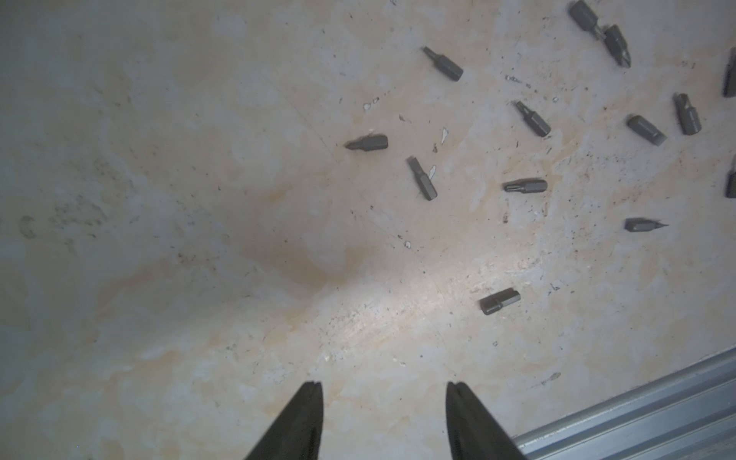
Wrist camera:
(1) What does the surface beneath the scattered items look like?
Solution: It is a beige surface with a mottled, marble-like pattern.
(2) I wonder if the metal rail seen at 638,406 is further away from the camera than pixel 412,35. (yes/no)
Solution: Yes.
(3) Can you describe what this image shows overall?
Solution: A number of small grey metal screwdriver bits lie scattered over a beige, marble-patterned surface, mostly towards the upper right. Two dark gripper fingers reach in from the bottom edge, and a silvery metal rail crosses the lower right corner.
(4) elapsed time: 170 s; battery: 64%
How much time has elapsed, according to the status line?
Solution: The elapsed time is 170 s.
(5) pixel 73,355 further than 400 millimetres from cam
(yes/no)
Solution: No.
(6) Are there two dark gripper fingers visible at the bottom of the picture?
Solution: Yes, two dark gripper fingers are visible at the bottom.
